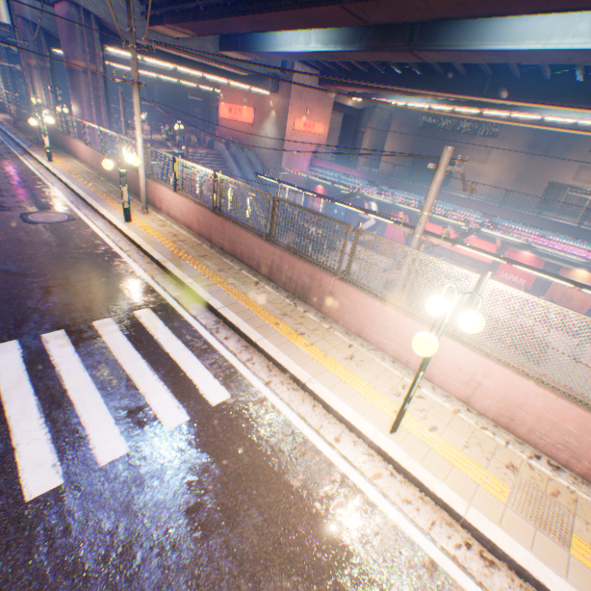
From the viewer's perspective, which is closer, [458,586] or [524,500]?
[458,586]

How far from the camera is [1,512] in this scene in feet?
10.6

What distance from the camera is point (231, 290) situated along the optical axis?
7.72 m

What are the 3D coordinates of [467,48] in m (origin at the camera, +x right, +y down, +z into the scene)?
(7.35, -10.55, 13.23)

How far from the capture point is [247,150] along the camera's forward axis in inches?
1391

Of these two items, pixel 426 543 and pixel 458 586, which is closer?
pixel 458 586

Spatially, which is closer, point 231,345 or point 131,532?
point 131,532

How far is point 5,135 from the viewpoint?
76.0ft

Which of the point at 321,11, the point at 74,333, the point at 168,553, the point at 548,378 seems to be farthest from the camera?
the point at 321,11

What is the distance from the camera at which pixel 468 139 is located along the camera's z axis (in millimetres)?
41519

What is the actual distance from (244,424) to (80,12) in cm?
2610

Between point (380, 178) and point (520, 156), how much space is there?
2208 centimetres

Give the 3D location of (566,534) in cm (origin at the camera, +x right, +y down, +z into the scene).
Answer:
(332, 294, 368)

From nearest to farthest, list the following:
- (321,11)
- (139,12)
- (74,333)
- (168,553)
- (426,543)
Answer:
1. (168,553)
2. (426,543)
3. (74,333)
4. (321,11)
5. (139,12)

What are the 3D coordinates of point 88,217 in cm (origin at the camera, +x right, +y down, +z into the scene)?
(-743, -280, 1120)

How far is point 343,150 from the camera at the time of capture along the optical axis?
42295 millimetres

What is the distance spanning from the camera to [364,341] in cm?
660

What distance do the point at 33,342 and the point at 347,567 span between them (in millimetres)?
5949

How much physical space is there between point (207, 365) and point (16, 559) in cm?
312

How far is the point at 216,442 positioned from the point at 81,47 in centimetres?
2588

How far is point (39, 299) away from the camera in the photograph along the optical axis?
651 centimetres

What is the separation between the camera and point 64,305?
6468mm

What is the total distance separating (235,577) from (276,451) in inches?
56.6
